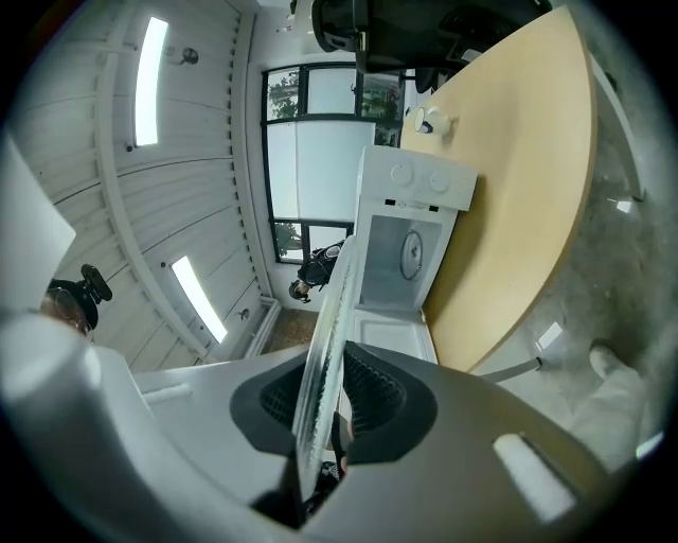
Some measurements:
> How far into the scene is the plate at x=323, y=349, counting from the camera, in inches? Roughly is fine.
That's 3 in.
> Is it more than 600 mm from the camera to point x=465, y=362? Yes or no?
No.
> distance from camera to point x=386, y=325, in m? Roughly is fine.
0.43 m, roughly.
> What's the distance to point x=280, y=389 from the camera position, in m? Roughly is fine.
About 0.06 m.
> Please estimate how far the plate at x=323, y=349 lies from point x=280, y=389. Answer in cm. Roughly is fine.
~3 cm
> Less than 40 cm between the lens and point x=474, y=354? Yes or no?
Yes.
